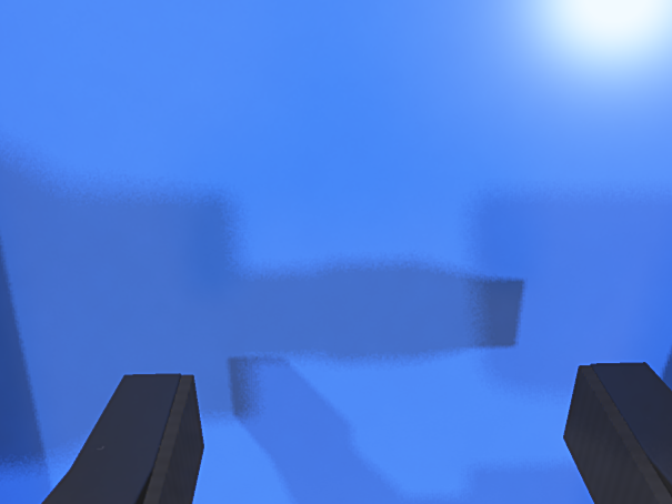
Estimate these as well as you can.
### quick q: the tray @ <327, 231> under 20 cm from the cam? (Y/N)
Y

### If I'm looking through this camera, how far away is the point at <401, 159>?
11.4 cm

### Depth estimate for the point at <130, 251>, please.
12.0 cm

